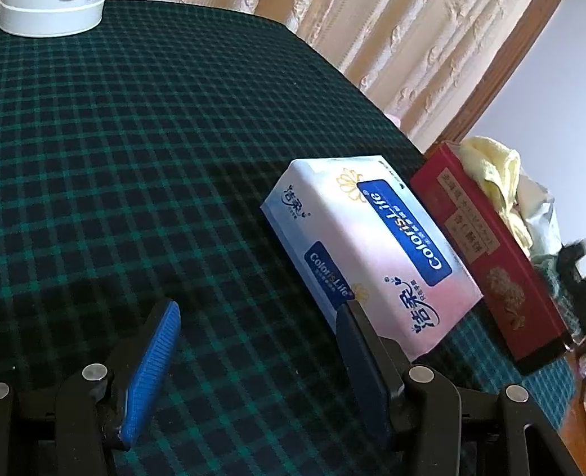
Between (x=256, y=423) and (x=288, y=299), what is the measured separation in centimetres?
7.2

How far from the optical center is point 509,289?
0.849 ft

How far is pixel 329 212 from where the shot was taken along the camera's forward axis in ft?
0.580

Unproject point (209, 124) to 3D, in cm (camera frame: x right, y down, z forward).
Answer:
(-6.4, -8.8, 25.3)

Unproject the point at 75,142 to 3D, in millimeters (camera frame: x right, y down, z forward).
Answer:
(-137, -59, 182)

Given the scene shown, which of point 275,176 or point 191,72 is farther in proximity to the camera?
point 191,72

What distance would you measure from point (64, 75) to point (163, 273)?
7.72 inches

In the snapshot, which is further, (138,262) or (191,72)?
(191,72)

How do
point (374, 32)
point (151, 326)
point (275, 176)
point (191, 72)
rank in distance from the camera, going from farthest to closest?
point (374, 32)
point (191, 72)
point (275, 176)
point (151, 326)

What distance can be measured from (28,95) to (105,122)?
7.1 cm

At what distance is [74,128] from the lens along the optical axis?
188 mm

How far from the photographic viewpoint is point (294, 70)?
1.310 ft

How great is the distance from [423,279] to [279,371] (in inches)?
3.36

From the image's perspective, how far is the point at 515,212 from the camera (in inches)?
10.52

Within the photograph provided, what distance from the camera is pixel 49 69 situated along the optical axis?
0.208 m

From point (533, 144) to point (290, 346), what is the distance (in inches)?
101.37

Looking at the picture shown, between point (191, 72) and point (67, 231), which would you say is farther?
point (191, 72)

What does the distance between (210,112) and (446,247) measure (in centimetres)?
20.5

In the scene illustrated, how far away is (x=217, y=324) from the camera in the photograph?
162 millimetres

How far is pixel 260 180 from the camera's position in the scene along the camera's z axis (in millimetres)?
240

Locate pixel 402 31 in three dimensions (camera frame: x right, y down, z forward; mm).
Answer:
(333, -583, 837)

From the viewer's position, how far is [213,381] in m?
0.144

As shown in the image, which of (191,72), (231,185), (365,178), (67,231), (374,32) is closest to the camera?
(67,231)
